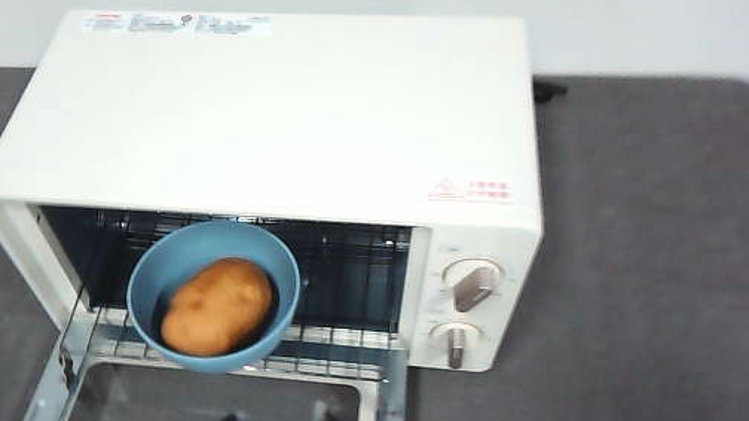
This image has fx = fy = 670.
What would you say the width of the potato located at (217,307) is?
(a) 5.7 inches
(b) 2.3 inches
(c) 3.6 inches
b
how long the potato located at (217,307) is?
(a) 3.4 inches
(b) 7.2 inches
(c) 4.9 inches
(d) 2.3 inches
a
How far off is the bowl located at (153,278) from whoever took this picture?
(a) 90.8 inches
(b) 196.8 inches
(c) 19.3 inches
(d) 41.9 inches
c
